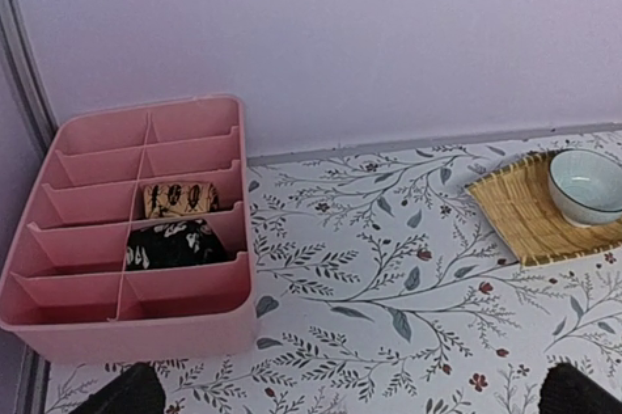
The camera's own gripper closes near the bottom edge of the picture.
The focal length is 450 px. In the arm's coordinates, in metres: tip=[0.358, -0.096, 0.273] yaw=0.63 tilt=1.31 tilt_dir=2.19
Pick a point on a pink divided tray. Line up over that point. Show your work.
Pink divided tray: at (70, 299)
Where the gripper would land: below the image
Gap right in the image ~ -0.247 m
Gap up in the image ~ 0.147 m
Image right, in the arm's axes = (cos(yaw), sin(yaw)) = (cos(0.63), sin(0.63)) = (0.808, 0.589)
Image up, in the arm's axes = (-sin(yaw), cos(yaw)) = (-0.589, 0.808)
Move = gap right * image right + gap up * image up = -0.247 * (0.808, 0.589) + 0.147 * (-0.589, 0.808) = (-0.286, -0.027) m
Target = tip + move = (0.358, -0.096) + (-0.286, -0.027) = (0.072, -0.123) m
Length of the move = sqrt((-0.286)**2 + (-0.027)**2) = 0.287 m
Lined up before moving (within 0.02 m)? 0.287 >= 0.02, so no
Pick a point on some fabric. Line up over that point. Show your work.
Fabric: at (168, 199)
Where the gripper would land: below the image
Gap right in the image ~ -0.167 m
Gap up in the image ~ 0.254 m
Image right, in the arm's axes = (cos(yaw), sin(yaw)) = (cos(0.63), sin(0.63)) = (0.808, 0.589)
Image up, in the arm's axes = (-sin(yaw), cos(yaw)) = (-0.589, 0.808)
Move = gap right * image right + gap up * image up = -0.167 * (0.808, 0.589) + 0.254 * (-0.589, 0.808) = (-0.285, 0.107) m
Target = tip + move = (0.358, -0.096) + (-0.285, 0.107) = (0.073, 0.011) m
Length of the move = sqrt((-0.285)**2 + 0.107**2) = 0.304 m
Lined up before moving (within 0.02 m)? 0.304 >= 0.02, so no
